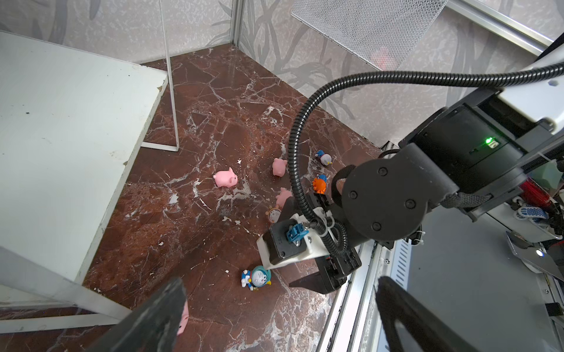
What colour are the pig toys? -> The pig toys are pink.
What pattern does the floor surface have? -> It has a marble-like pattern with pale veins.
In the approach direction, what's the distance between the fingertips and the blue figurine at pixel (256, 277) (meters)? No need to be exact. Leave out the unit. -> 0.15
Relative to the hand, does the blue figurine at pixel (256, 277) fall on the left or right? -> left
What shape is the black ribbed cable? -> A long, curved arch.
